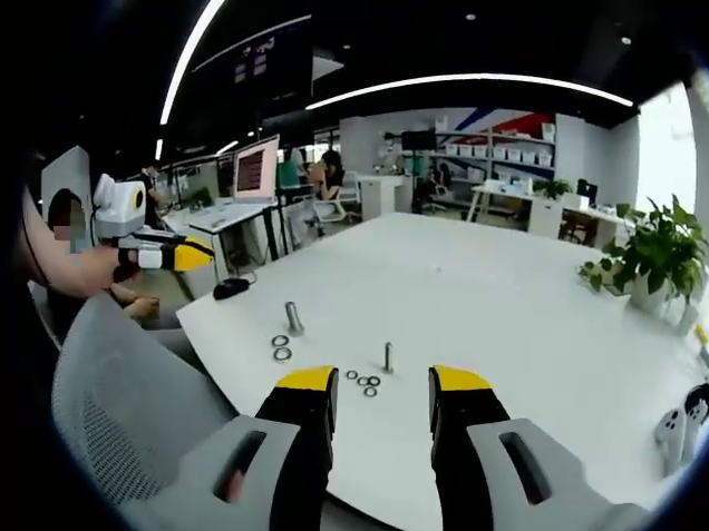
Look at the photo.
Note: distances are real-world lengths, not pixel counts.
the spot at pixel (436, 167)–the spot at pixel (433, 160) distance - 22cm
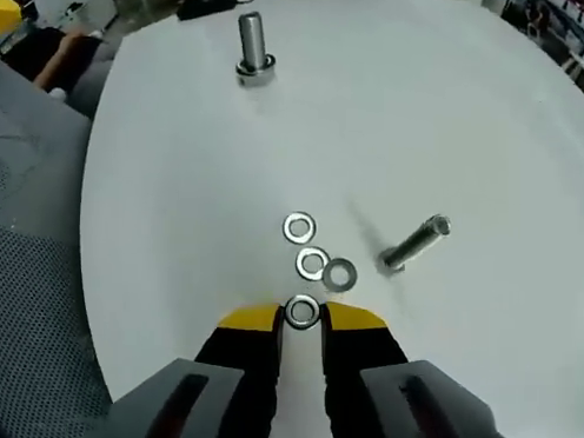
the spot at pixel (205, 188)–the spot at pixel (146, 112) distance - 12cm
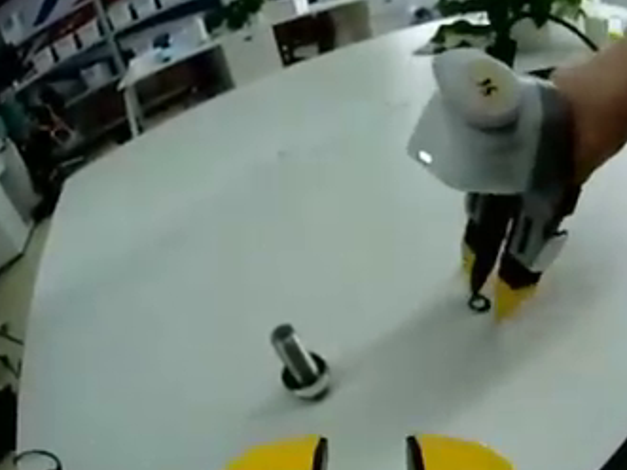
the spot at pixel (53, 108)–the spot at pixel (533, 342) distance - 479cm
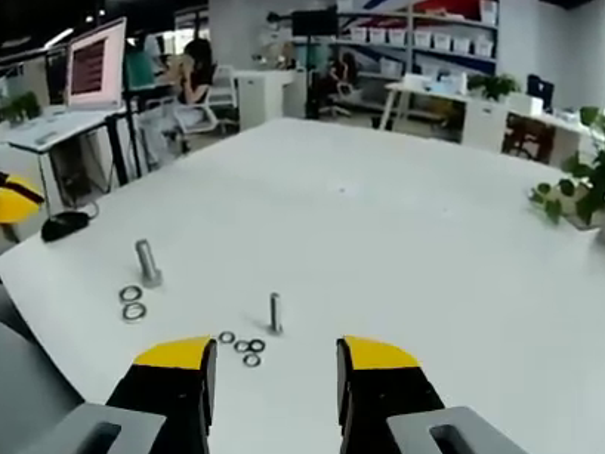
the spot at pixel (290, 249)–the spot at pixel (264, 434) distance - 29cm
